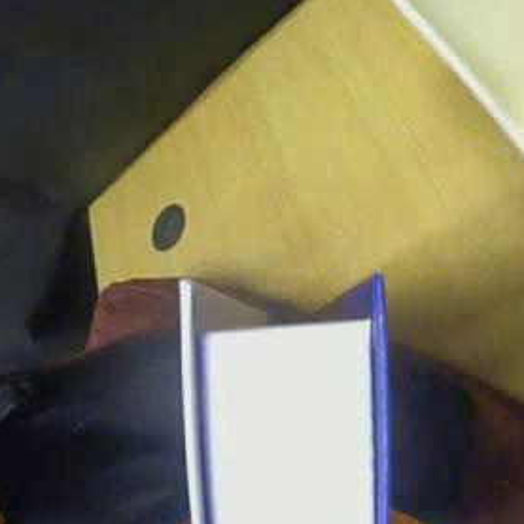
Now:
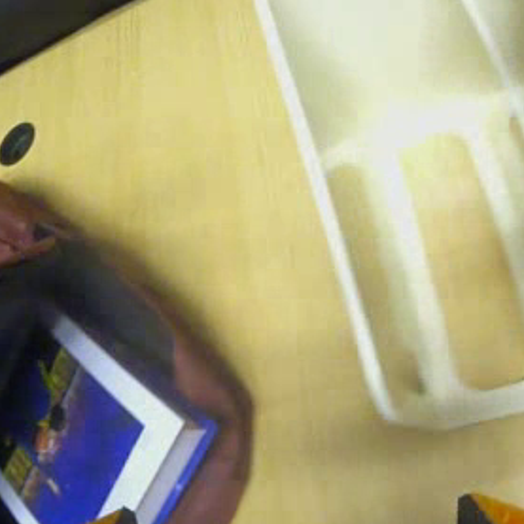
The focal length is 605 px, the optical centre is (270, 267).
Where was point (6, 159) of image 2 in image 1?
[162, 244]
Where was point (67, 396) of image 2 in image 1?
hidden
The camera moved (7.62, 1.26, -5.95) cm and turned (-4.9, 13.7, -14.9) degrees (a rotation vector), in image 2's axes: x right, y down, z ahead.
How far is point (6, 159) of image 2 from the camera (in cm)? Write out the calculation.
In image 1: (162, 244)
Lens distortion: too large to triangulate
Estimated depth ≈ 61.8 cm
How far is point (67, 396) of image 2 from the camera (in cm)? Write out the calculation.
In image 1: hidden, so can't triangulate
Estimated depth ≈ 37.6 cm
